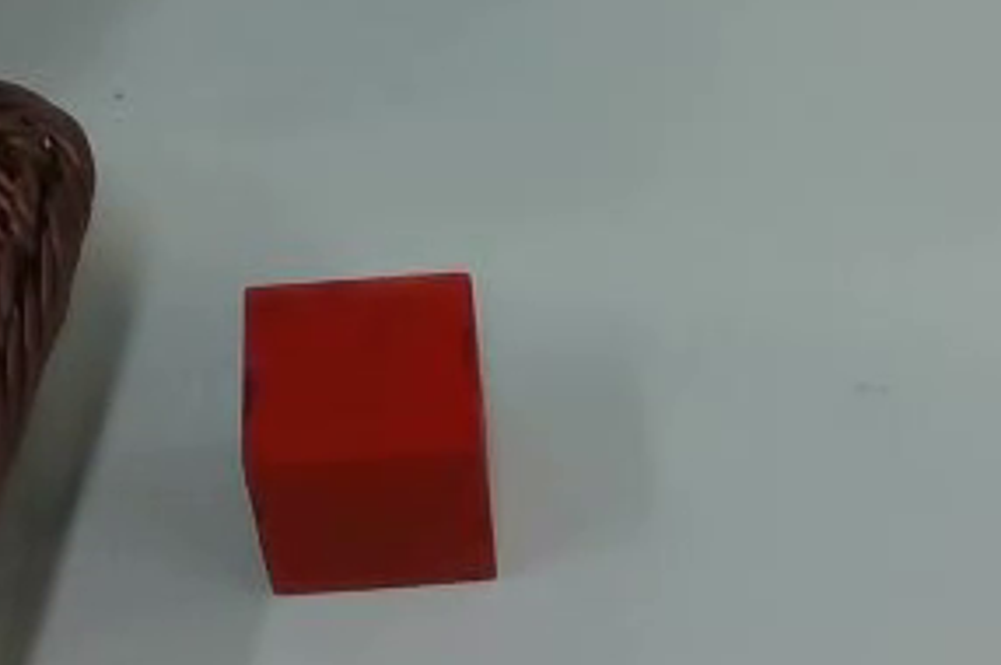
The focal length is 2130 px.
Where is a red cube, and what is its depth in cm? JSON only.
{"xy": [365, 435], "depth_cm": 43.2}
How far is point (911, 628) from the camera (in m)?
0.45
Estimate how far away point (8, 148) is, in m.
0.47
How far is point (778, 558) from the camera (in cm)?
46.6
